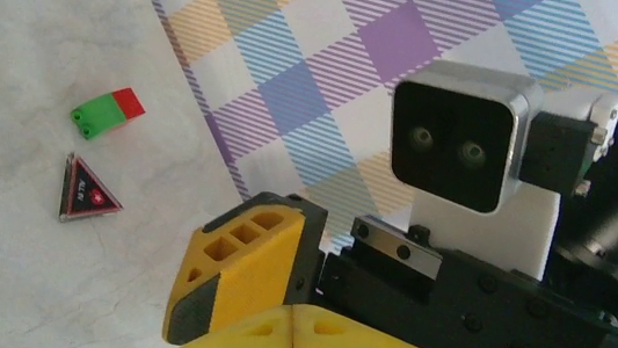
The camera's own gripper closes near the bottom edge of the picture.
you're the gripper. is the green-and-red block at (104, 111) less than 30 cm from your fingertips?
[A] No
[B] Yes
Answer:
[A] No
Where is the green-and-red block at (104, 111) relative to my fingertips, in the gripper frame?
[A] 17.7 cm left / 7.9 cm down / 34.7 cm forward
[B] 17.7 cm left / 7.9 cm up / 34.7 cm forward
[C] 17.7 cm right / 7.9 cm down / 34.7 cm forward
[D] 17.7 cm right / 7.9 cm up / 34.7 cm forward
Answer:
[A] 17.7 cm left / 7.9 cm down / 34.7 cm forward
